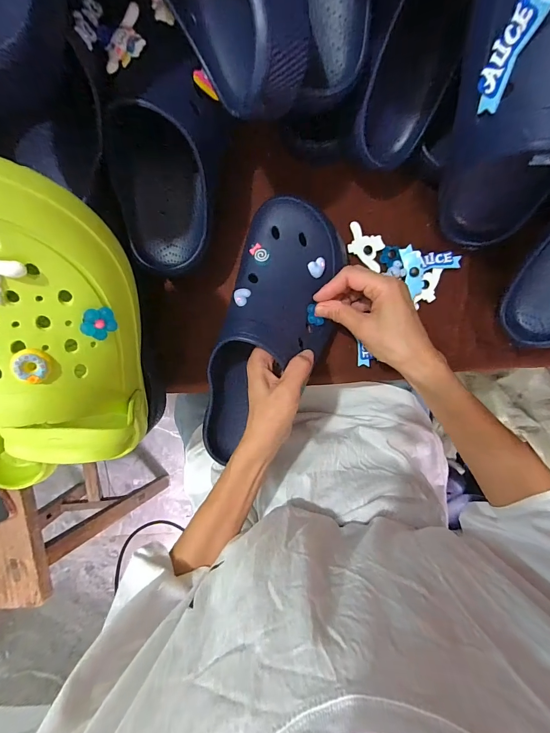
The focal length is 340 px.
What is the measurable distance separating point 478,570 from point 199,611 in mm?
214

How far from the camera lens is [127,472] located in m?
1.15

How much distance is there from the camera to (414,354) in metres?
0.31

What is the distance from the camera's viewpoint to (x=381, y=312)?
31.8cm

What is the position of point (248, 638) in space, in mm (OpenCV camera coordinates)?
(-16, 170, 215)

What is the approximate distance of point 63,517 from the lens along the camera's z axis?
1.19m

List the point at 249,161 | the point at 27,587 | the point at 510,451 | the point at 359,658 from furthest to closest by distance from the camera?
the point at 27,587
the point at 249,161
the point at 510,451
the point at 359,658

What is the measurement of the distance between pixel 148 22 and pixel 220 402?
0.35 metres

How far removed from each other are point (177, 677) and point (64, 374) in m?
0.21

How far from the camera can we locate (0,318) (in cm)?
22.5

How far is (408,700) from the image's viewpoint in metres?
0.16

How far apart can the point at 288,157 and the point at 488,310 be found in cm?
30.0

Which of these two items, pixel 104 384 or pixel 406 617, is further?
pixel 104 384

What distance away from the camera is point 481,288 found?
1.357 feet

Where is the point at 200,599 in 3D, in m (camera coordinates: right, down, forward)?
(-0.058, 0.182, 0.268)

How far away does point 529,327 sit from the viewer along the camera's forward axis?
1.268ft

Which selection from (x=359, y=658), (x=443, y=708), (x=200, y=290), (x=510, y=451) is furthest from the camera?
(x=200, y=290)

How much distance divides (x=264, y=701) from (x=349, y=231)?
0.41 meters

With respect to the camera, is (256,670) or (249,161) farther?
(249,161)

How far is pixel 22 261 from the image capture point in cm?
20.8

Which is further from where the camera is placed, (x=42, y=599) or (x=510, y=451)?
(x=42, y=599)

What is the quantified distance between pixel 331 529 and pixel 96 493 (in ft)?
2.81

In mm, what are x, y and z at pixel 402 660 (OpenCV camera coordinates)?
(68, 157, 184)
